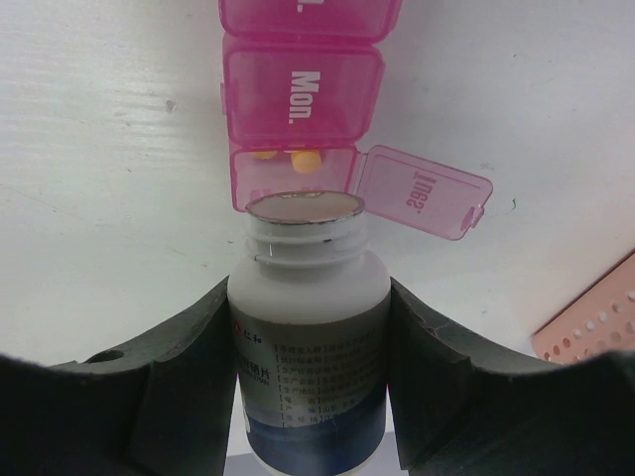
- Is it more than 6 inches from the camera to pixel (418,16)?
- no
- Is it more than 9 inches from the camera to pixel (294,211)?
- no
- Is it more than 7.7 inches from the camera to pixel (485,27)?
- no
